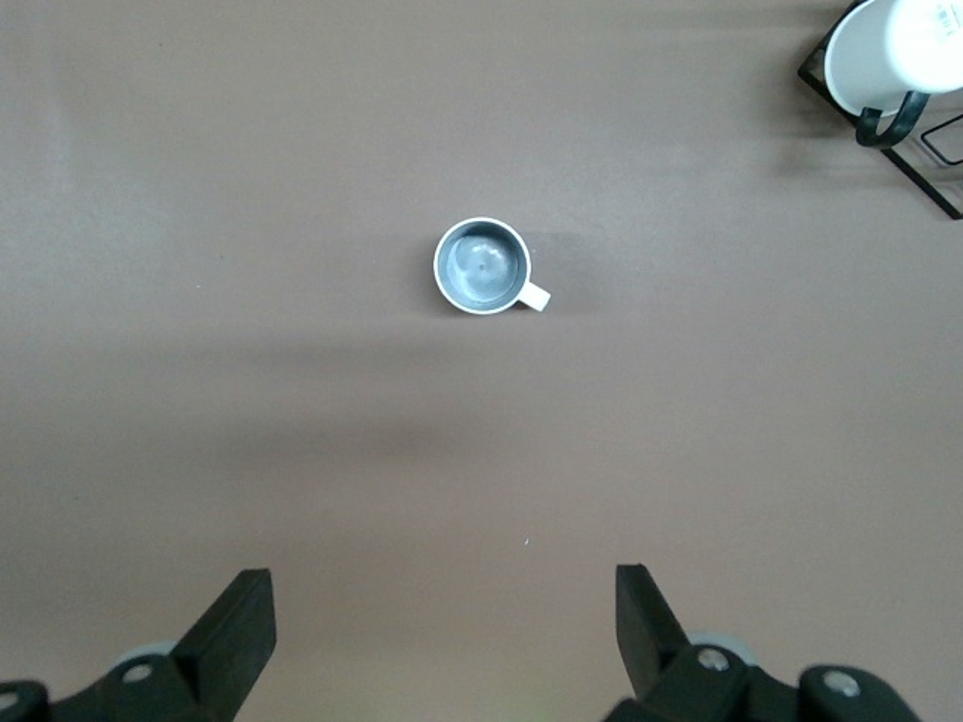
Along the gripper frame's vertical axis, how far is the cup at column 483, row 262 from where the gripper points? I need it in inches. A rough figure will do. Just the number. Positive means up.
4
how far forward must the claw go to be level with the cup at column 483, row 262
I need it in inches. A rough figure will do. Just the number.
17
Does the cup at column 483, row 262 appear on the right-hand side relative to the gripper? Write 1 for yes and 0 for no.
1
